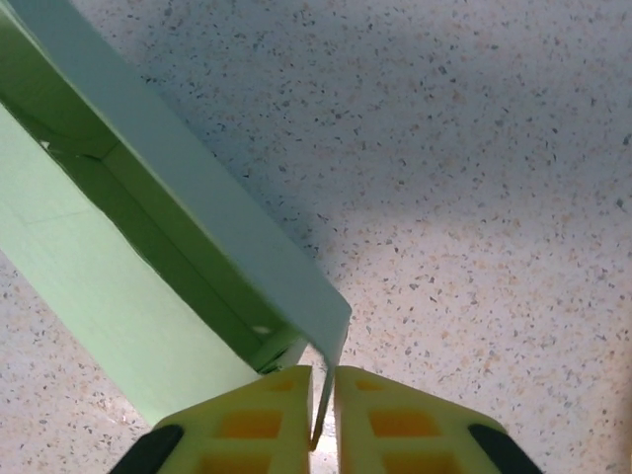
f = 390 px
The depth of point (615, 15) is 0.192 m.
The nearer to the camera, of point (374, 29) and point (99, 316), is point (99, 316).
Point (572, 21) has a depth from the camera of 0.194 m.
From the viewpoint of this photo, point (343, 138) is 0.205 m away.
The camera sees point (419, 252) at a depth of 0.202 m.
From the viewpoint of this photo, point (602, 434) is 0.194 m away.
